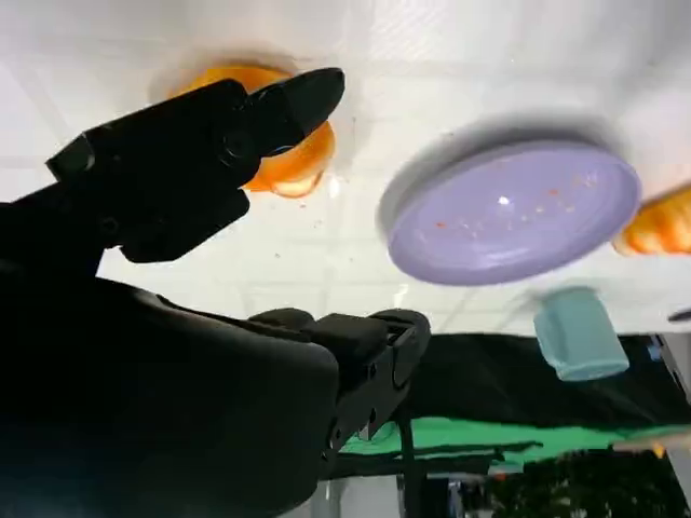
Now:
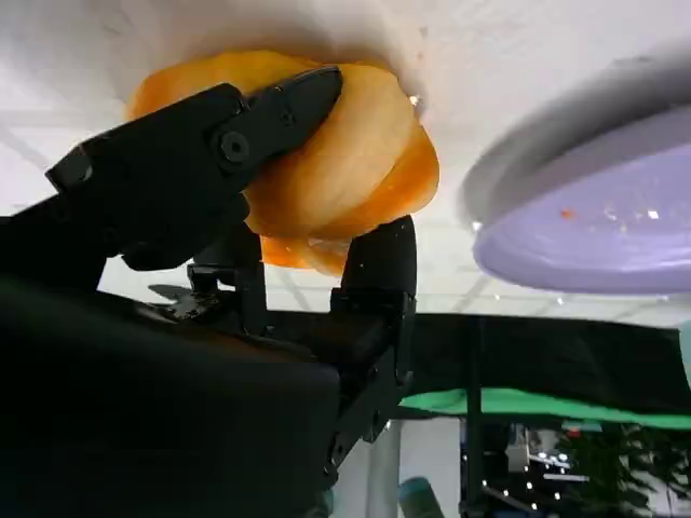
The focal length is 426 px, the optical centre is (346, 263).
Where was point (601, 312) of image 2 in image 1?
[488, 322]
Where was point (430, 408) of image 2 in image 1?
[368, 450]
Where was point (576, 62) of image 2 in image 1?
[424, 134]
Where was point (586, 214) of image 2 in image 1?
[451, 224]
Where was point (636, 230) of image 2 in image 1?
[483, 236]
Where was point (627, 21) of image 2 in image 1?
[440, 117]
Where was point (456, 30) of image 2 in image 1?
[369, 119]
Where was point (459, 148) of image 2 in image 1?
[374, 182]
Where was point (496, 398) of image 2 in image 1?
[425, 427]
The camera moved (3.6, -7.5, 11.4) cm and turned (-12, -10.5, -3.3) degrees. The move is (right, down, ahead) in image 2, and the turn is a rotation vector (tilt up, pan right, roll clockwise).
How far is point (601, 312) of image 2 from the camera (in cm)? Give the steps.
Same point in image 1: (488, 322)
Lens distortion: small
Without the rotation = (488, 322) rotated by (12, 10.5, 3.3) degrees = (578, 244)
Parallax in y = 244 - 312 = -68 px
Pixels from centre = 244 - 263 = -19 px
Depth = (focal length * move down - pixels from centre * move ahead) / parallax = (426 * (-7.5) - (-19) * 11.4) / (-68) = (-3195 - (-216.6)) / (-68) = -2978.4 / (-68) = 43.8 cm
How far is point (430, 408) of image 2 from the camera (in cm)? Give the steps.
Same point in image 1: (368, 450)
Lens distortion: small
Without the rotation = (368, 450) rotated by (12, 10.5, 3.3) degrees = (436, 357)
Parallax in y = 357 - 408 = -51 px
Pixels from centre = 357 - 263 = 94 px
Depth = (focal length * move down - pixels from centre * move ahead) / parallax = (426 * (-7.5) - 94 * 11.4) / (-51) = (-3195 - 1071.6) / (-51) = -4266.6 / (-51) = 83.7 cm
